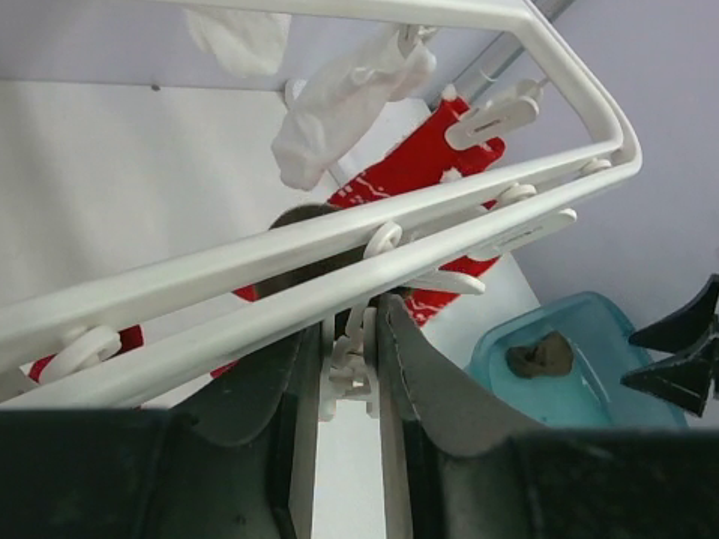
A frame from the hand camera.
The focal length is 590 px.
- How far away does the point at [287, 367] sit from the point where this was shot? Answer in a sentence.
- The camera is separated from the point at [287, 367] by 0.098 metres.
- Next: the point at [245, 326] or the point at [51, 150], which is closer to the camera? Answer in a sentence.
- Of the point at [245, 326] and the point at [51, 150], the shallower in depth is the point at [245, 326].
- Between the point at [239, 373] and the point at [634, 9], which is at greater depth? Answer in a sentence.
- Of the point at [239, 373] and the point at [634, 9], the one sitting further away is the point at [634, 9].
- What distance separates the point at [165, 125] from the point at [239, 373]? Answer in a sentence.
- Taking depth into account, the point at [165, 125] and the point at [239, 373] are 0.606 metres apart.
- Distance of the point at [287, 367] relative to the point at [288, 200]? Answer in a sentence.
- The real-world distance between the point at [288, 200] and the point at [287, 367] is approximately 0.610 metres.
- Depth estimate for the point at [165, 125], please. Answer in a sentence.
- From the viewpoint of this photo, the point at [165, 125] is 0.639 metres away.
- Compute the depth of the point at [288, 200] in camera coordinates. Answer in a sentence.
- The point at [288, 200] has a depth from the camera of 0.696 metres.
